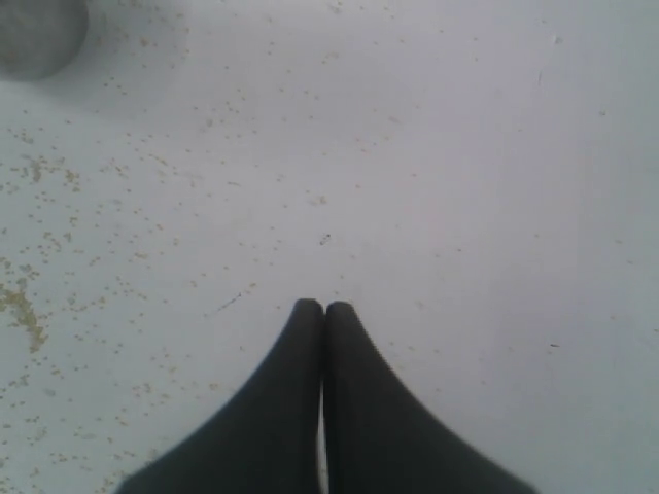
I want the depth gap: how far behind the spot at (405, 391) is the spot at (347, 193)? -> Roughly 0.21 m farther from the camera.
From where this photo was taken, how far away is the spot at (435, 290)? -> 0.29 m or so.
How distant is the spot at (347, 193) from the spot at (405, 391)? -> It's about 0.22 m.
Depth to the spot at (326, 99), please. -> The depth is 0.30 m.
